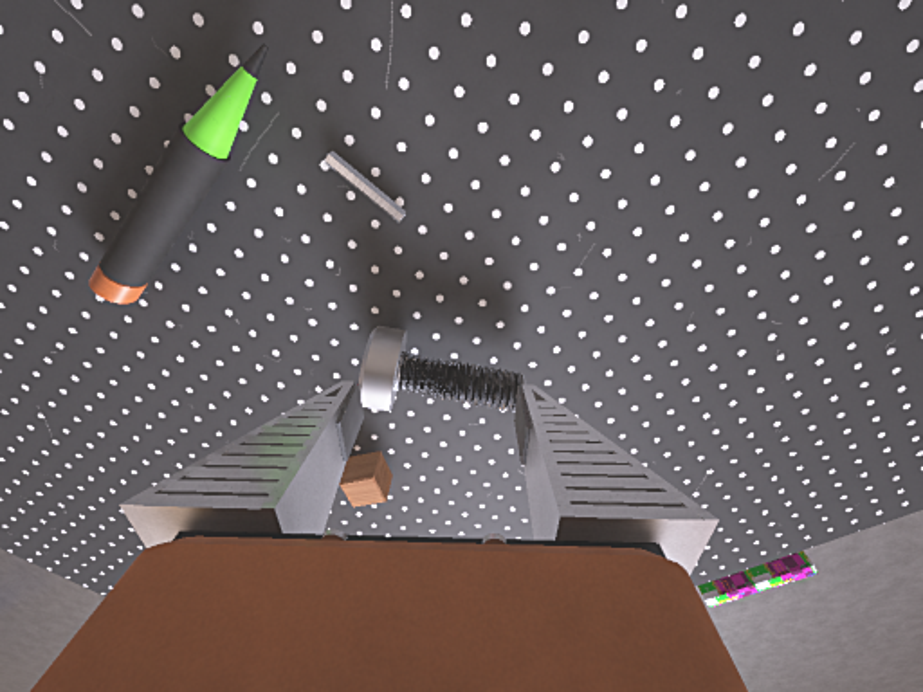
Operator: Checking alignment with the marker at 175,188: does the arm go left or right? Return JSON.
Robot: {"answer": "left"}
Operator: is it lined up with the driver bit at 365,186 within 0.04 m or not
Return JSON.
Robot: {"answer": false}
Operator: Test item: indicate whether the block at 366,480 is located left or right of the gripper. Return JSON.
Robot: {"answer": "left"}
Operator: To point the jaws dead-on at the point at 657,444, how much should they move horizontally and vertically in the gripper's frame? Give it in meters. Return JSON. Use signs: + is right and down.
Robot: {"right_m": 0.122, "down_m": 0.065}
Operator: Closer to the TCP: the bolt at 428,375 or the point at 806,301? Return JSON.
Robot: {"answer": "bolt at 428,375"}
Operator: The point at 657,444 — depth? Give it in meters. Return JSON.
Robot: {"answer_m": 0.217}
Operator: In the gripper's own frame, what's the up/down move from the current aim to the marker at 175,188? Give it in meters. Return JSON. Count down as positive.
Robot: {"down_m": -0.074}
